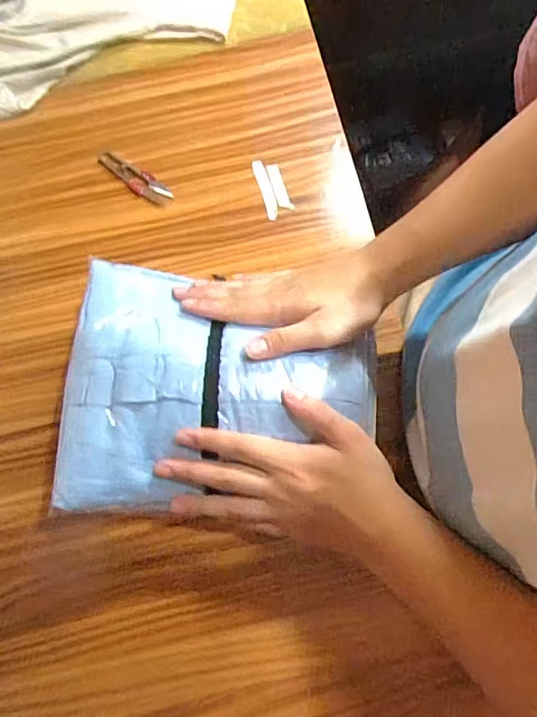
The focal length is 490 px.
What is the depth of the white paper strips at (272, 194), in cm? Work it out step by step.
Opposite edges: (256, 160), (276, 220)
Real span ≈ 7.2 cm
Span in pixels = √((276 − 256)² + (220 − 160)²) = 63 px
Distance from the camera = focal length × real span ÷ span in pixels = 490 × 7.2 ÷ 63 = 56.0 cm
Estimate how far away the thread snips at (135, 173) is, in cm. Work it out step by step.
Opposite edges: (101, 155), (173, 199)
Real span ≈ 9.8 cm
Span in pixels = √((173 − 101)² + (199 − 155)²) = 84 px
Distance from the camera = focal length × real span ÷ span in pixels = 490 × 9.8 ÷ 84 = 57.2 cm
